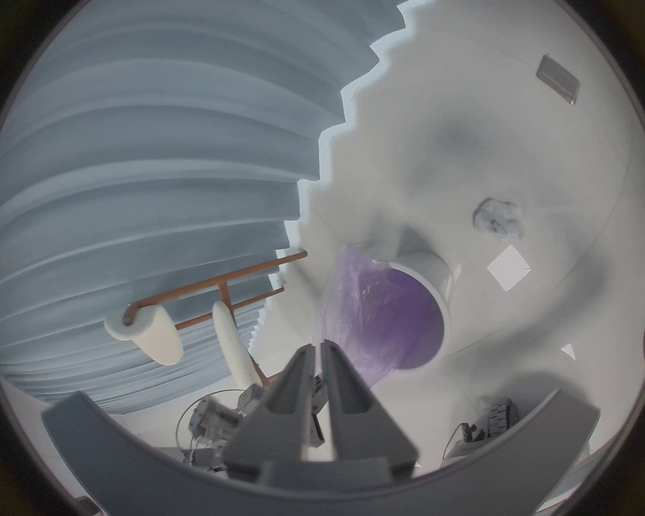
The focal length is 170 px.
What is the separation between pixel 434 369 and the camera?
44.5 centimetres

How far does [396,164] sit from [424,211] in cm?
15.7

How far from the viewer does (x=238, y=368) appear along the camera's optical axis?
38.4cm

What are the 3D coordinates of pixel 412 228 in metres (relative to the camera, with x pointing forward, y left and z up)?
(0.443, -0.251, 0.084)

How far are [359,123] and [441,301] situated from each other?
568 mm

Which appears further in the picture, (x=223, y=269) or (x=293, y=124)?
(x=223, y=269)

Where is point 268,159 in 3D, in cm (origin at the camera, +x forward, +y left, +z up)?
(45.0, 15.5, 28.9)

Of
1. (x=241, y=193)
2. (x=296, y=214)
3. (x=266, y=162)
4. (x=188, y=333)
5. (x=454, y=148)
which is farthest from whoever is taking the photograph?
(x=188, y=333)

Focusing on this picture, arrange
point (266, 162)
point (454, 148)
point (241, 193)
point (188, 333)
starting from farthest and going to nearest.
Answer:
point (188, 333), point (241, 193), point (266, 162), point (454, 148)

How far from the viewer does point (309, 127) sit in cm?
49.1

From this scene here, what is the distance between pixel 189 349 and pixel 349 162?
1.564 m

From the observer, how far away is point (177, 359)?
0.539m

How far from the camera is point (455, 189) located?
1.112 feet

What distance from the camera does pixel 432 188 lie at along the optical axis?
0.379m

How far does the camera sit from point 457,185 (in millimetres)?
334

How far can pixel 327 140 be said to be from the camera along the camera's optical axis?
0.574 meters

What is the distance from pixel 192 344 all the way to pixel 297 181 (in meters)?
1.270

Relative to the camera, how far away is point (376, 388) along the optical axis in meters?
0.650

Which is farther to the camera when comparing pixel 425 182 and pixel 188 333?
pixel 188 333

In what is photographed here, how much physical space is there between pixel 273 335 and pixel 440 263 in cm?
130.3

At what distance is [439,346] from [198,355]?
1.721 metres

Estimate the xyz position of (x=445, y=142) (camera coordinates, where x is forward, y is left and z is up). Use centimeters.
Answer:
(32.2, -30.8, 28.9)
